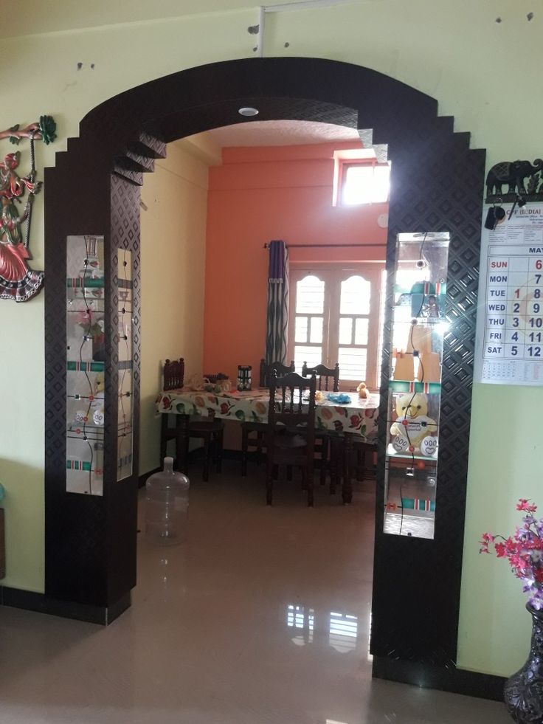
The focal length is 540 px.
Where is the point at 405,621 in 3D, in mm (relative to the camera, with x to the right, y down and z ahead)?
(531, 1027, 2145)

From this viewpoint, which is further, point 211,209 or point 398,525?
point 211,209

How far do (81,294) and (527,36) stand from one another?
2.04 meters

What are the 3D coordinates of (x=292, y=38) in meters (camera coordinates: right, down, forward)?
(0.08, -1.29, 2.16)

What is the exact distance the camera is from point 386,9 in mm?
2057

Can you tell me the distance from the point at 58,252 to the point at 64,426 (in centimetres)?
80

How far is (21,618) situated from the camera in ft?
8.41

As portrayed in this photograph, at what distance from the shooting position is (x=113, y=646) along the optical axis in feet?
7.74

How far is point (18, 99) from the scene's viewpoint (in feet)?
8.30

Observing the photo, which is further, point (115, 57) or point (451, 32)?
point (115, 57)

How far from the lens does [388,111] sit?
2.05 meters

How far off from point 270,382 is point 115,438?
1837 millimetres

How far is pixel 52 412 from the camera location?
99.7 inches

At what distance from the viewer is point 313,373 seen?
13.7ft

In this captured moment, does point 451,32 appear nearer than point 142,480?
Yes

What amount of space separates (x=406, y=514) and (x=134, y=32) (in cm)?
234

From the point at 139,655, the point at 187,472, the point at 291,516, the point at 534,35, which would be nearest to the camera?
the point at 534,35

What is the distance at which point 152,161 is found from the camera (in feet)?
8.57

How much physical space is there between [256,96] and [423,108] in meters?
0.65

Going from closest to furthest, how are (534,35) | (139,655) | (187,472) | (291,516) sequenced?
(534,35) → (139,655) → (291,516) → (187,472)

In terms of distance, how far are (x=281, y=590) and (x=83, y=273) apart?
193 cm

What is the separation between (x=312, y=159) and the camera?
17.3ft

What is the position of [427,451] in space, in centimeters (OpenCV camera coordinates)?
(61, 35, 212)
